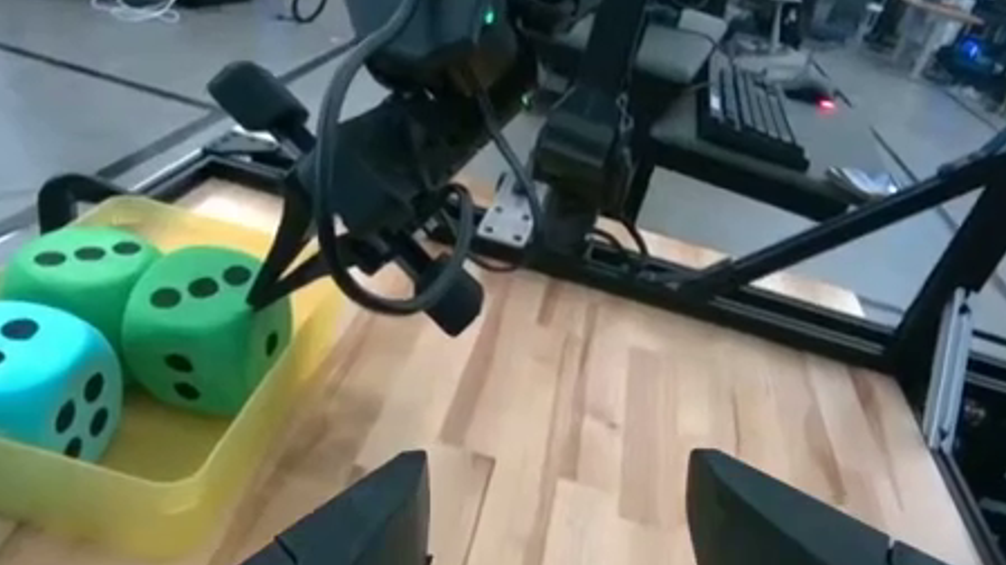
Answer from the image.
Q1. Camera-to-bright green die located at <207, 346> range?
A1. roughly 43 centimeters

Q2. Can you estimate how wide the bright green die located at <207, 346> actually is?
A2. roughly 9 centimeters

